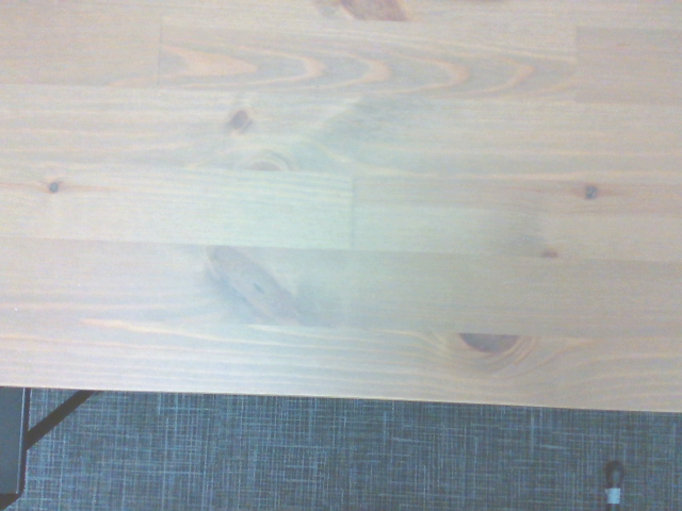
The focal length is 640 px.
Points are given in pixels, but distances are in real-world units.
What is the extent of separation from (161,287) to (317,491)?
2.556ft

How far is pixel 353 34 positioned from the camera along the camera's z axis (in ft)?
1.226

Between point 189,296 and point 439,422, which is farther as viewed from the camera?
point 439,422

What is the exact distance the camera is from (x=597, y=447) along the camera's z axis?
106.0 centimetres

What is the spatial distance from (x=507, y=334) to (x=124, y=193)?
0.229 metres

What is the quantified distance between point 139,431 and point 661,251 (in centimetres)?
91.1

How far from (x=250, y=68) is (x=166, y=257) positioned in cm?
11.8

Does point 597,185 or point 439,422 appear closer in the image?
point 597,185

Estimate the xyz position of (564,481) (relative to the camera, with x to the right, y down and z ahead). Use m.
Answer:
(0.361, 0.364, 1.053)

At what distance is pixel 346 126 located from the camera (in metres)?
0.369

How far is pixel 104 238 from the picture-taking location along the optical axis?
1.195 feet

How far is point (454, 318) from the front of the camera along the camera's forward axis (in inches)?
14.11

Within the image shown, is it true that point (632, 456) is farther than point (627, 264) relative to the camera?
Yes

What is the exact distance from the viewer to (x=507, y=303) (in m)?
0.359

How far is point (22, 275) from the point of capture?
363 millimetres

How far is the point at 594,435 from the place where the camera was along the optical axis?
3.484ft

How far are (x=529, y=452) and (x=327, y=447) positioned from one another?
1.071 feet

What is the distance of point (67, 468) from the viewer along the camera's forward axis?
106.1 cm

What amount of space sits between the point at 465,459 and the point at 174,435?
0.474 metres

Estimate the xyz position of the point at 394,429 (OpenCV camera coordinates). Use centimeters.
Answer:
(8.8, 28.1, 105.3)

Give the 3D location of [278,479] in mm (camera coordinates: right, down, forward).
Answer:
(-100, 361, 1051)
